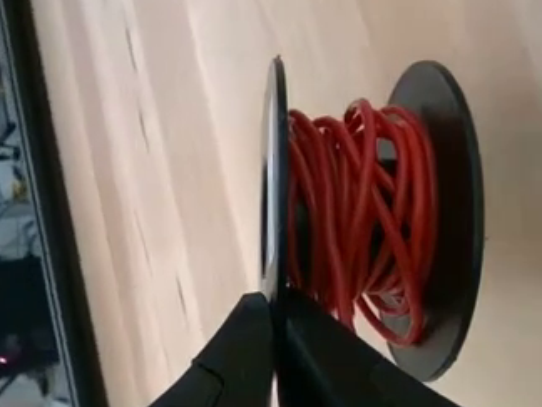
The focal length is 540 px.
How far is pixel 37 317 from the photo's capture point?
7.168 feet

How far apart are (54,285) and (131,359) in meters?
0.085

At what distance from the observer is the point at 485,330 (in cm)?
15.3

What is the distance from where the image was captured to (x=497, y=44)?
14.3 cm

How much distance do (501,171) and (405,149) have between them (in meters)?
0.042

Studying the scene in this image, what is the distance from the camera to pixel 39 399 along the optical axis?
2543mm

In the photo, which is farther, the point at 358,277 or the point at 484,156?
the point at 484,156

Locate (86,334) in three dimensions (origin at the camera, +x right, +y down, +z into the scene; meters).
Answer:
(-0.128, 0.090, 0.364)

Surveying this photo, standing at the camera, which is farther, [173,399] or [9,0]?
[9,0]

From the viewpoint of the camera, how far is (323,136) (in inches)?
4.62

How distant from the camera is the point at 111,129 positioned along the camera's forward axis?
31.6 cm

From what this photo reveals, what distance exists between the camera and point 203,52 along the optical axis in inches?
9.41

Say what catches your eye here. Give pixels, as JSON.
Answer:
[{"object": "cord", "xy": [358, 215]}]

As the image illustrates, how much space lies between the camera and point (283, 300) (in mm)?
95

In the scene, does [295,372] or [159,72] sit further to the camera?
[159,72]

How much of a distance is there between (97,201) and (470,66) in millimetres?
255

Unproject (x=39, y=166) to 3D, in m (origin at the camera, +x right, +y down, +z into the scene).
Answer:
(-0.165, -0.026, 0.373)

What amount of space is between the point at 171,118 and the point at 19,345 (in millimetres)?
2191
